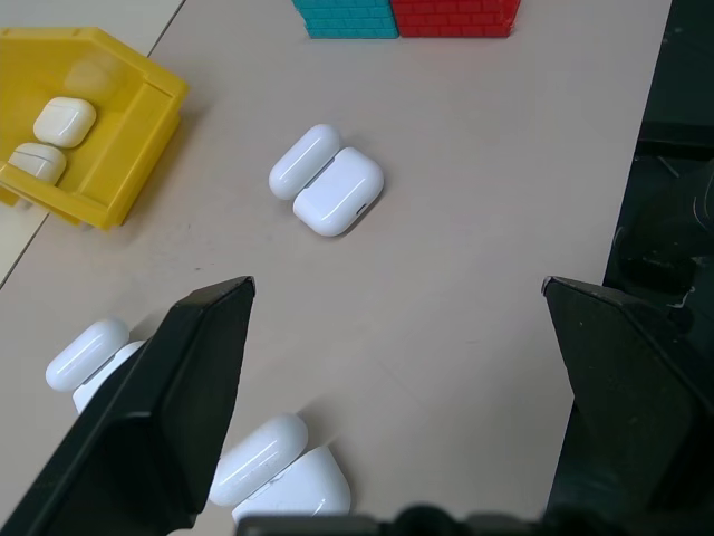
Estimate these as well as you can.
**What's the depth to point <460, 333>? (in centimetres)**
Measured from the camera, point <460, 333> is 19.8 centimetres away.

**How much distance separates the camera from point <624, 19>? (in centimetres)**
The depth of point <624, 19> is 23.2 centimetres.

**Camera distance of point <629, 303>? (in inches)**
Point <629, 303> is at a depth of 3.1 inches.

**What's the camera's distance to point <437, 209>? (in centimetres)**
The range from the camera to point <437, 209> is 22.6 centimetres.

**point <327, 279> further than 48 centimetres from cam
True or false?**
false

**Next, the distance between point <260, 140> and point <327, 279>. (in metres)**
A straight line from point <260, 140> to point <327, 279> would be 0.115 metres long.

